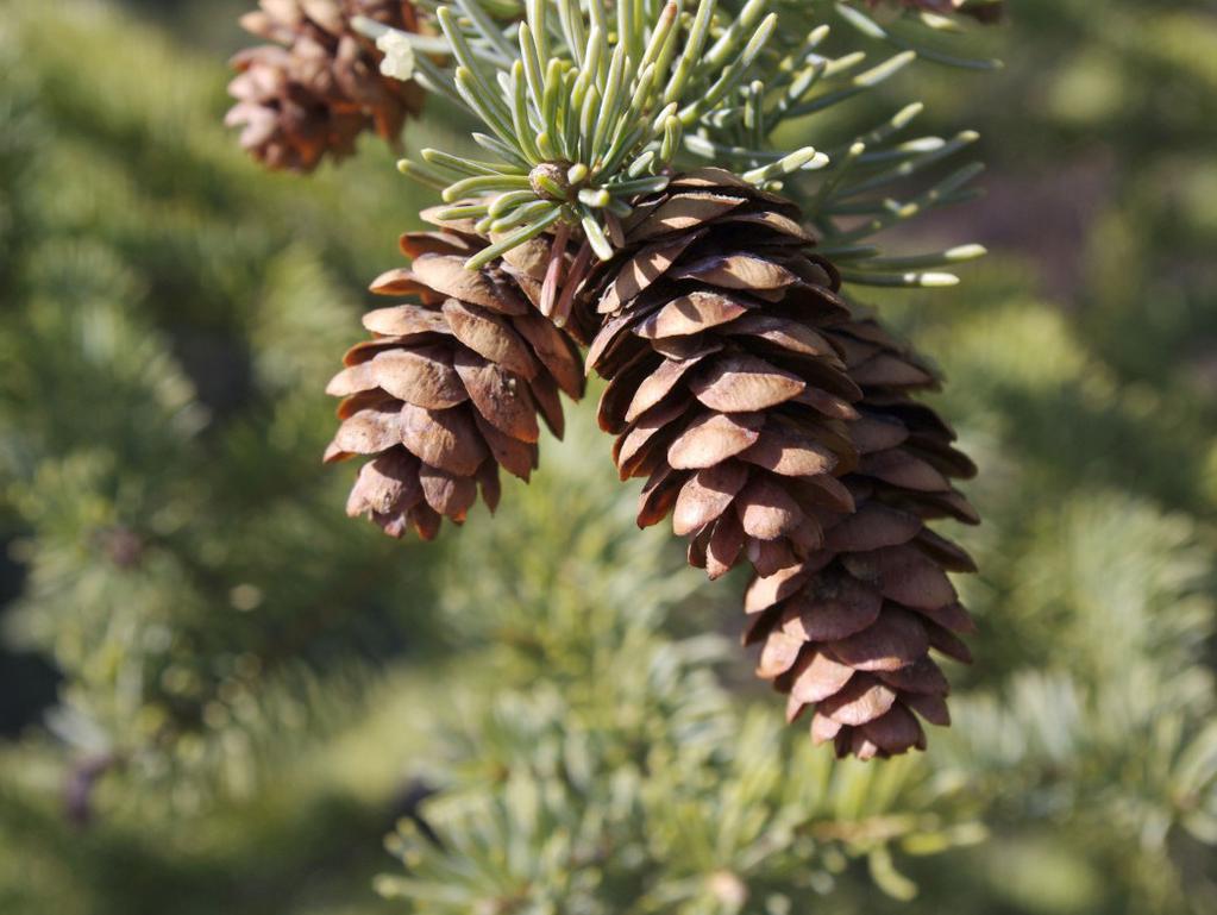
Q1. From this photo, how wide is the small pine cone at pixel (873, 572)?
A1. approx. 0.8 inches

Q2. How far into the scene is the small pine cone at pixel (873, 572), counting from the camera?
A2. approx. 5.8 inches

